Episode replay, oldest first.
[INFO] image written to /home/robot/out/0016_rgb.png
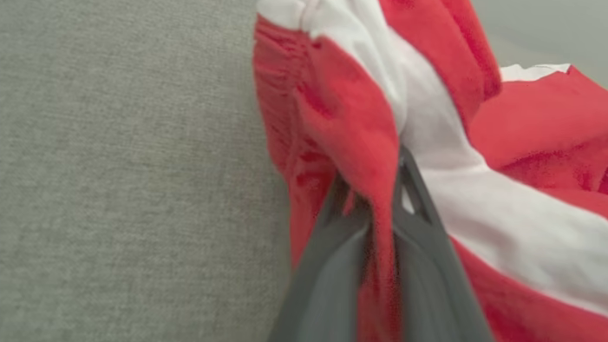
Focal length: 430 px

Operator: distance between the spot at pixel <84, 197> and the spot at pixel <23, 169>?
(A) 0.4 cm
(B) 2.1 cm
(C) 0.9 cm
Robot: B
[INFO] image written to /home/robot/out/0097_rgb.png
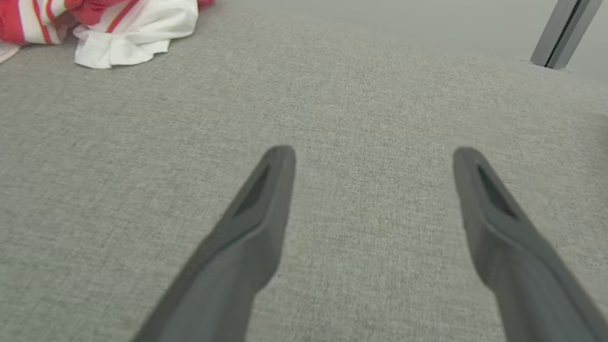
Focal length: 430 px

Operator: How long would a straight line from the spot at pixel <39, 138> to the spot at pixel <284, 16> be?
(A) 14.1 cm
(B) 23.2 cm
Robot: B
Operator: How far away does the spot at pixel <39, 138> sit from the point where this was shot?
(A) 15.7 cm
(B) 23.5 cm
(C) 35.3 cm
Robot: B
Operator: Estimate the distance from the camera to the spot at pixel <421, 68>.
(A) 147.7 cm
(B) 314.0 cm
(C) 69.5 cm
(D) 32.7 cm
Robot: D
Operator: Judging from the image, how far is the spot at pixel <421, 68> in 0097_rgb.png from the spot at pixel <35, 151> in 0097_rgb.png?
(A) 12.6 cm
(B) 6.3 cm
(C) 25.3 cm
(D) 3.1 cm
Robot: C
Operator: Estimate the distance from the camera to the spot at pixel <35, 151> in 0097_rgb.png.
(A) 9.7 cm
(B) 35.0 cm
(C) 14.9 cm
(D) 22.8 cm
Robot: D
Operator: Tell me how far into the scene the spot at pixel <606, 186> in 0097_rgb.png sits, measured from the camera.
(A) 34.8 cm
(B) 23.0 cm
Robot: B
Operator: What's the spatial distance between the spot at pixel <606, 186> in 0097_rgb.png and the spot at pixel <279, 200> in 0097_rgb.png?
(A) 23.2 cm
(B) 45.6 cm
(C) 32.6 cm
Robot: A
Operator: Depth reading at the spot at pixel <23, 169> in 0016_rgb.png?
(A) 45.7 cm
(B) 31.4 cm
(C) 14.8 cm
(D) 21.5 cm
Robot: C
